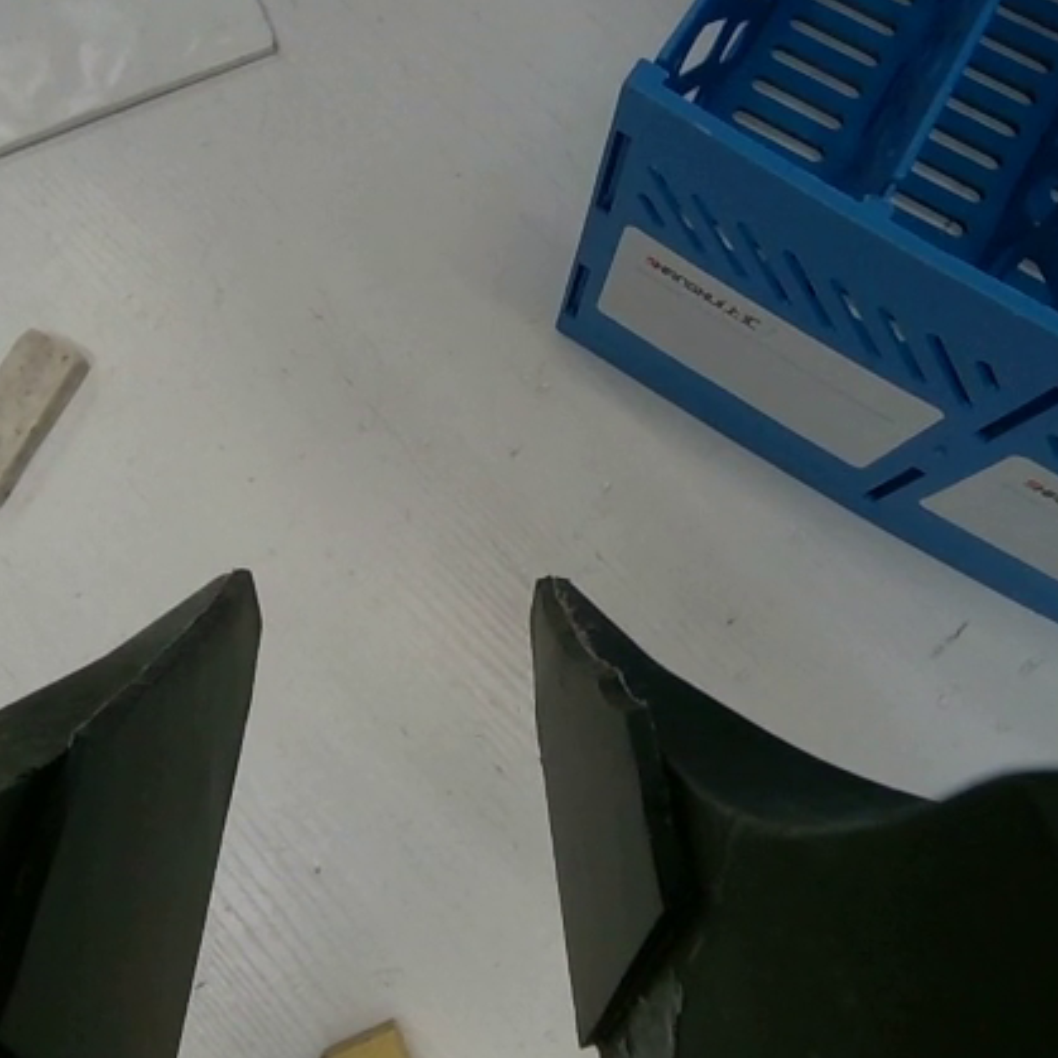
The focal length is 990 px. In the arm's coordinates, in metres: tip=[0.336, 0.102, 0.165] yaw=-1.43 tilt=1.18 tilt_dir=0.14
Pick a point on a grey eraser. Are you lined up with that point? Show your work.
Grey eraser: pixel (11, 415)
Spot straight below the gripper: (408, 691)
Error right in the image ≈ -0.122 m
Error up in the image ≈ 0.080 m
Image right, in the arm's axes = (cos(yaw), sin(yaw)) = (cos(-1.43), sin(-1.43)) = (0.140, -0.990)
Image up, in the arm's axes = (-sin(yaw), cos(yaw)) = (0.990, 0.140)
Move = error right × image right + error up × image up = -0.122 × (0.140, -0.990) + 0.080 × (0.990, 0.140) = (0.062, 0.132) m
Goal = tip + move = (0.336, 0.102) + (0.062, 0.132) = (0.398, 0.234) m
Length of the move = √(0.062² + 0.132²) = 0.146 m
Lined up (within 0.02 m)? 0.146 ≥ 0.02, so no
